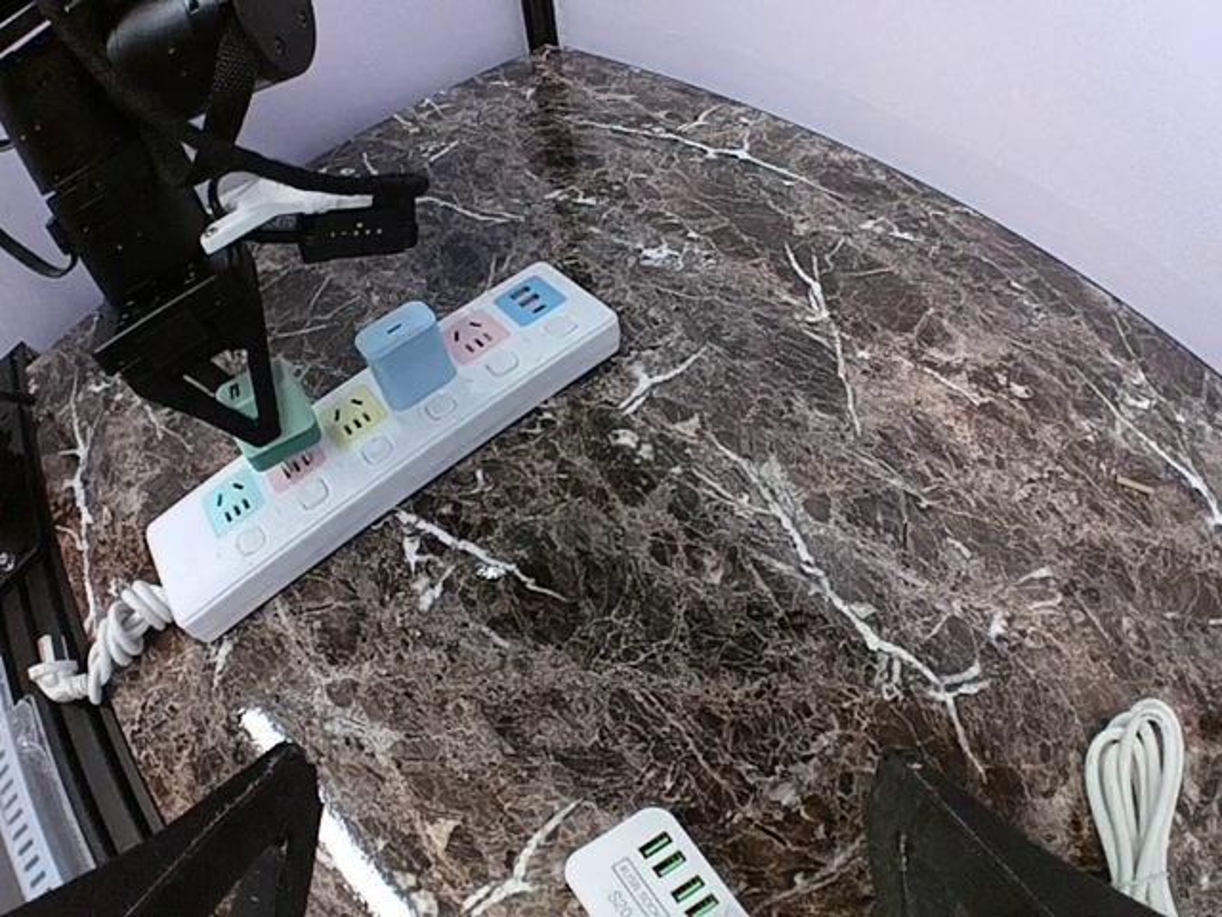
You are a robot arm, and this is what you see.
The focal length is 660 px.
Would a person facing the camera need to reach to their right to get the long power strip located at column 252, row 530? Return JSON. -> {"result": "yes"}
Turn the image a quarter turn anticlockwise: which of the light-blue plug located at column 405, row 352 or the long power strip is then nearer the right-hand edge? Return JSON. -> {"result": "the long power strip"}
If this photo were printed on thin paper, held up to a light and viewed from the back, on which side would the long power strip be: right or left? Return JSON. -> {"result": "right"}
